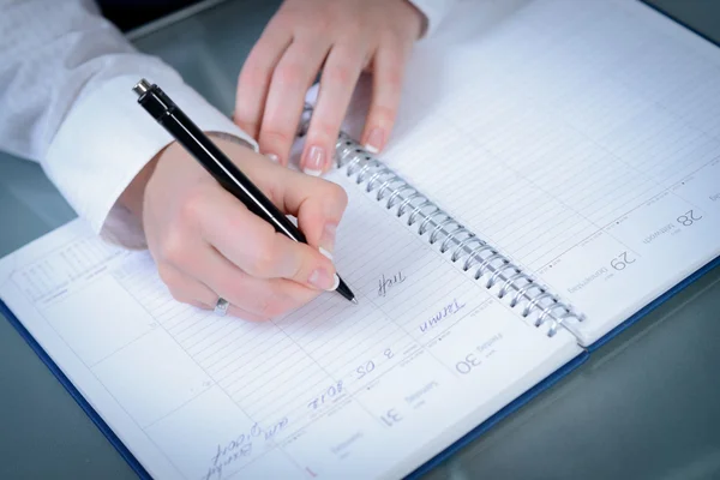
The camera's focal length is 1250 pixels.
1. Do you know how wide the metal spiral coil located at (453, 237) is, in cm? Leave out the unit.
1.5
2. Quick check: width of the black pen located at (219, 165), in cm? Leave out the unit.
0.9
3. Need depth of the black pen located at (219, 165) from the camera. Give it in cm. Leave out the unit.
52.3
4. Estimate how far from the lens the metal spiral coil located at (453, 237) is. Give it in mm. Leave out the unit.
569
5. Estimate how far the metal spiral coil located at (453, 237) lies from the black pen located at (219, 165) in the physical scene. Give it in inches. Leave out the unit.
4.5
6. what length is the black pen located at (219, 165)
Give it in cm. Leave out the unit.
12.8
